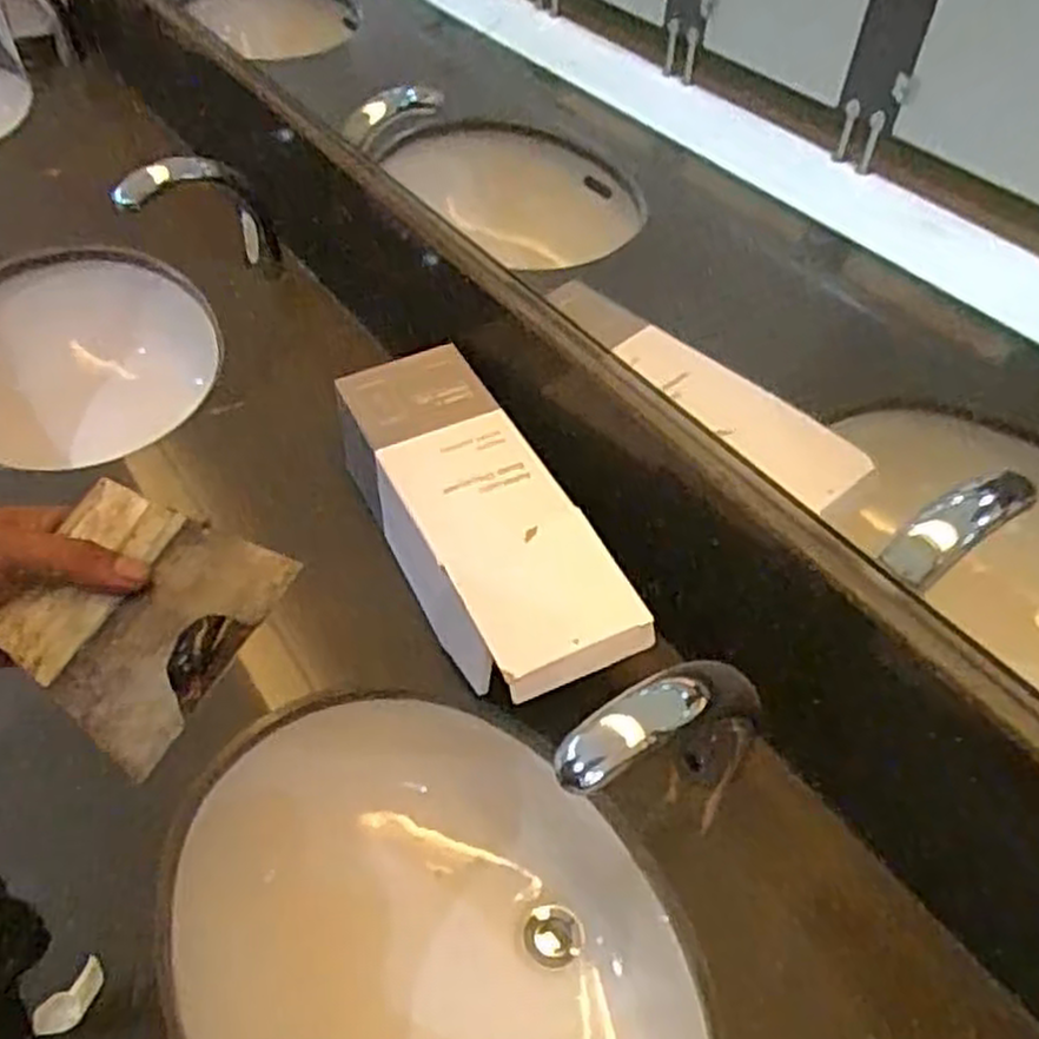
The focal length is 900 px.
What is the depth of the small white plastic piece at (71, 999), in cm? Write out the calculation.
Edges: (34, 1036), (103, 970)
Physical size ≈ 6.3 cm
Size in pixels = √((103 − 34)² + (1036 − 970)²) = 95 px
Depth = focal length × physical size / size in pixels = 900 × 6.3 / 95 = 59.7 cm
